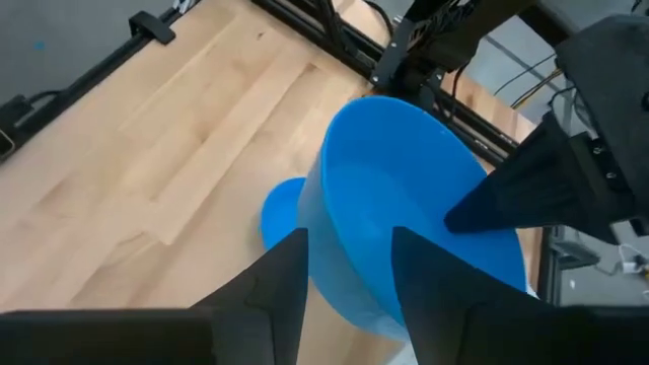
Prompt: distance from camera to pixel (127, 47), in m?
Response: 0.451

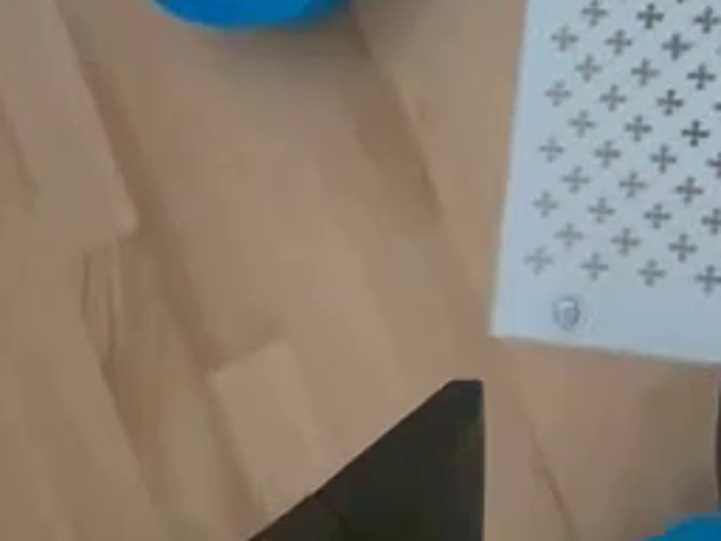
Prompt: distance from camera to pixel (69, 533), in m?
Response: 0.471

